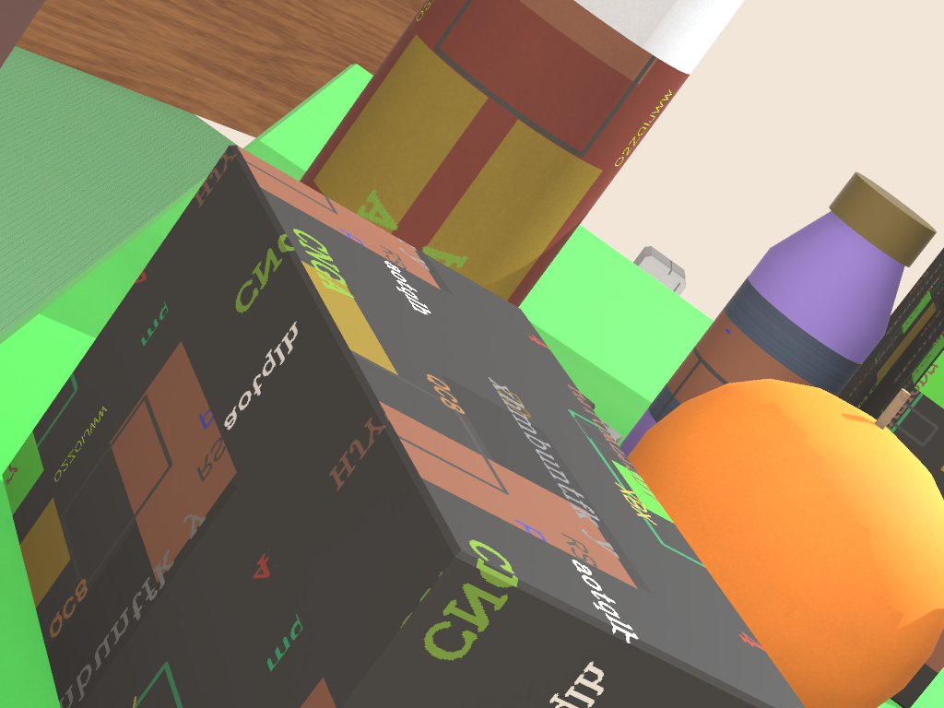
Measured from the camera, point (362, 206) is 536 mm away.
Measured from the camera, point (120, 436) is 377 mm away.
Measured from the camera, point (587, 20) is 520 mm away.
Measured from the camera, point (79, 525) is 375 mm away.
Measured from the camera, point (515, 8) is 523 mm away.
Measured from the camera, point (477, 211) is 532 mm away.
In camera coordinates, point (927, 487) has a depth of 532 mm.
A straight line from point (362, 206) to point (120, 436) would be 169 mm long.
